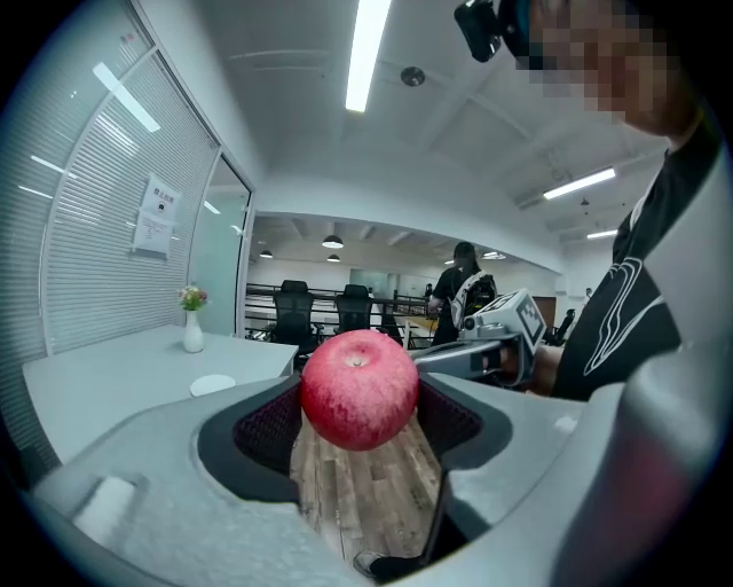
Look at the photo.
### What depth would a depth sensor at the camera report for the apple near (359,386)? (in metres)
~0.07 metres.

### Depth of the surface at (285,317) from the viewer? (in metres)
~2.13 metres.

### Compare the depth of the surface at (435,181) and the surface at (377,439); which is closer to the camera?
The surface at (377,439).

### How far does the plate near (213,384) lie from the point of view of this shot? (in metres)
~0.44 metres.

### How much is the distance from the surface at (435,181) to the apple near (359,386)? (in metres)
~3.72 metres.

### please estimate depth for the surface at (331,241)
(in metres)
~3.94 metres.

